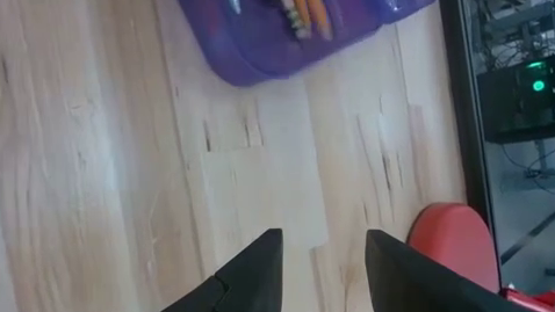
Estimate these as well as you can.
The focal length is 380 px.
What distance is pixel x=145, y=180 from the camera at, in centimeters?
18.0 centimeters.

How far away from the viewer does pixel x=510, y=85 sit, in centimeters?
236.3 centimeters.

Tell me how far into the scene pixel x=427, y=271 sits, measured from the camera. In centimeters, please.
7.5 centimeters.

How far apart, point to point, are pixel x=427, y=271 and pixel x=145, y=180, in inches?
5.5 inches.

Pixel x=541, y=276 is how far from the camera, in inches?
119.0 inches.

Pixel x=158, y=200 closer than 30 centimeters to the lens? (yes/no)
Yes.

